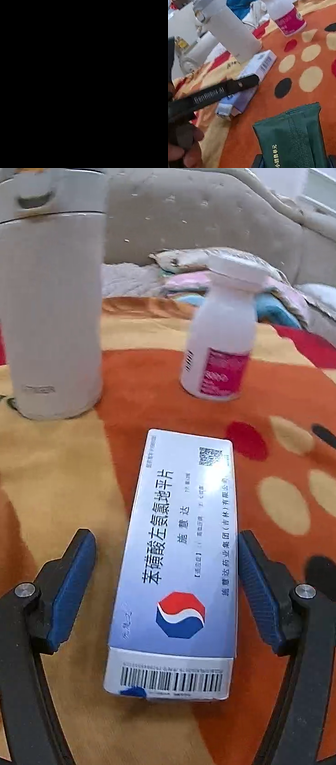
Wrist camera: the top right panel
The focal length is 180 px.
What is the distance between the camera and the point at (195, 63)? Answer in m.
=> 1.745 metres
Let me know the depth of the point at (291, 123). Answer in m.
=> 0.117 metres
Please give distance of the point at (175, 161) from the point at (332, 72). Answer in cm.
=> 20.7 centimetres
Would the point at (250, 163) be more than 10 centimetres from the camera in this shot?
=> Yes
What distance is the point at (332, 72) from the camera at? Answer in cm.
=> 17.1 centimetres
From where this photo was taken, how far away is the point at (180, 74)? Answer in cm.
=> 184.9 centimetres
